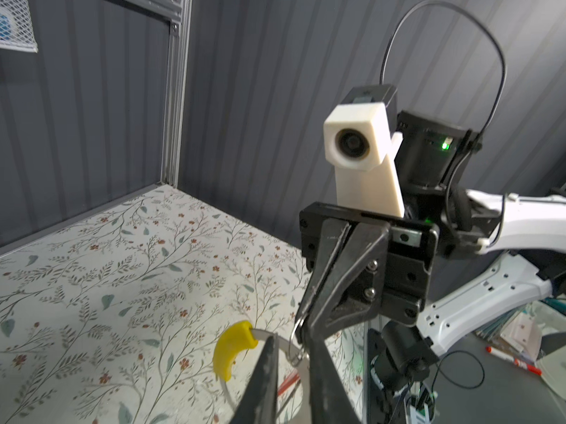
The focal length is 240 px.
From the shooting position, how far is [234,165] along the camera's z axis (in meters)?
0.76

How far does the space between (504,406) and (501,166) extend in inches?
19.86

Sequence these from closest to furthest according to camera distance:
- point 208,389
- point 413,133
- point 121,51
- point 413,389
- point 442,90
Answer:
1. point 413,133
2. point 208,389
3. point 413,389
4. point 442,90
5. point 121,51

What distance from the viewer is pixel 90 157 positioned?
0.59m

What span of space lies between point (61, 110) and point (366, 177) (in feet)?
2.02

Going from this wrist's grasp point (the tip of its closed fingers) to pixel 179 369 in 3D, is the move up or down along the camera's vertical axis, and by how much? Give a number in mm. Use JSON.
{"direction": "down", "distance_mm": 189}

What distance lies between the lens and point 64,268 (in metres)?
0.48

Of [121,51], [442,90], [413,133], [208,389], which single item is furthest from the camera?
[121,51]

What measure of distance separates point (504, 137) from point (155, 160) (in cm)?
94.4

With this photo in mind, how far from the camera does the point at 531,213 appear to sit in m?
0.27

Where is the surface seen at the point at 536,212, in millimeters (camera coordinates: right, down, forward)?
(308, 0, 274)

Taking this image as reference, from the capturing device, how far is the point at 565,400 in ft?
1.86

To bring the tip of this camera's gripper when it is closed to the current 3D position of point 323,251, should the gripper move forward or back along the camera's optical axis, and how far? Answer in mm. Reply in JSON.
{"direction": "forward", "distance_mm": 62}

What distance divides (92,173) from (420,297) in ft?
2.40

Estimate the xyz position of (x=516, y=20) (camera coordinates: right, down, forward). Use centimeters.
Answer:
(45.0, -34.5, 43.8)

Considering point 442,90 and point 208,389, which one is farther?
point 442,90

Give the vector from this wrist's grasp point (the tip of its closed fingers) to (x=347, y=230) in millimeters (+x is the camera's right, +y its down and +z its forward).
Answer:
(42, -39, 71)

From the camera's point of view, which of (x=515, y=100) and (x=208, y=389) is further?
(x=515, y=100)

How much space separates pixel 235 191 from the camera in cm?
80.0

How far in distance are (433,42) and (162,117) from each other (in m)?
0.73

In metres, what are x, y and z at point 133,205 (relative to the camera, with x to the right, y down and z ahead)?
(-0.409, -0.016, 0.673)

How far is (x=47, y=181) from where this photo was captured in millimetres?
522

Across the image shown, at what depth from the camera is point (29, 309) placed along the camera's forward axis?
0.40 metres

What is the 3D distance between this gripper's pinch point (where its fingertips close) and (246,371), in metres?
0.39

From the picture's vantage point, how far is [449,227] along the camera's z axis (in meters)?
0.24

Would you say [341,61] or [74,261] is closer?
[74,261]

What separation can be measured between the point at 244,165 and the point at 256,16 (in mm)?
359
